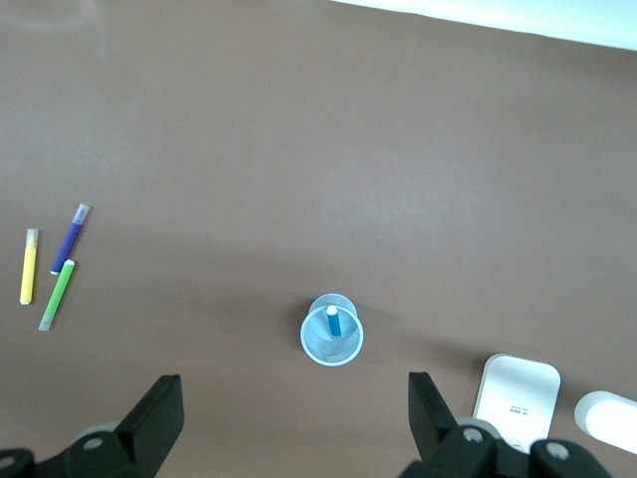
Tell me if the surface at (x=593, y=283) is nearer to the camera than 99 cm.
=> yes
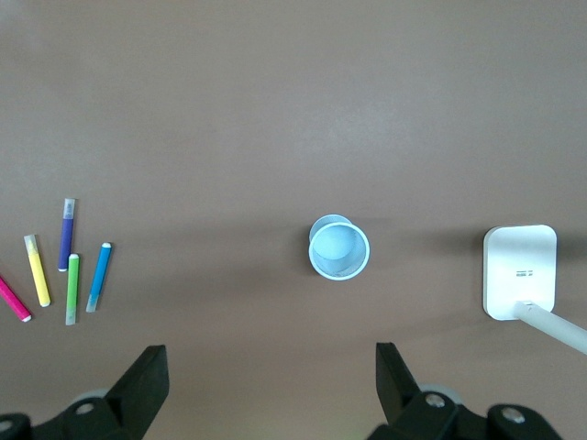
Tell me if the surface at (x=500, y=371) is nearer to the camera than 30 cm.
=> no
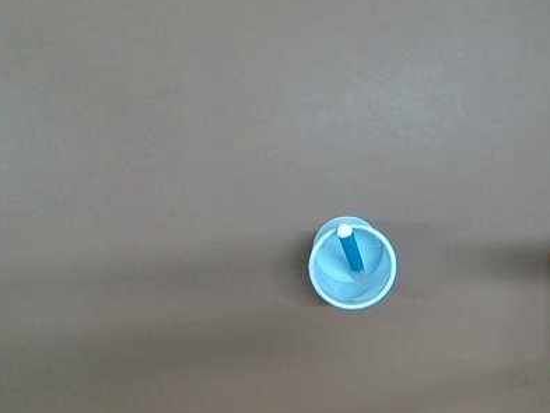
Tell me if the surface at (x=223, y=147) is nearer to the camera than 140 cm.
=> yes
